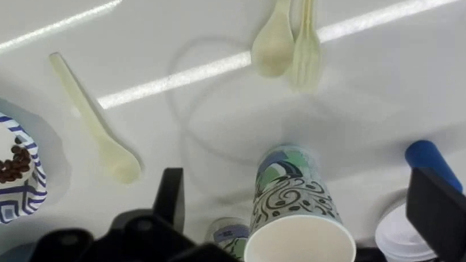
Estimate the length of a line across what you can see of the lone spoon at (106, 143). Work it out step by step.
Physical size ≈ 12.3 cm
Edge pixels: (60, 80), (133, 181)
Size in pixels = sqrt((133 - 60)^2 + (181 - 80)^2) = 125 px
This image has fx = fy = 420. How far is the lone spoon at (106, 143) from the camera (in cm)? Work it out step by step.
Depth = focal length * physical size / size in pixels = 420 * 12.3 / 125 = 41.3 cm
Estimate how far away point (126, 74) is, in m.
0.38
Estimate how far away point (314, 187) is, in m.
0.35
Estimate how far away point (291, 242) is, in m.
0.31
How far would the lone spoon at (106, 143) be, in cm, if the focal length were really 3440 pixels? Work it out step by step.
Depth = focal length * physical size / size in pixels = 3440 * 12.3 / 125 = 338.5 cm
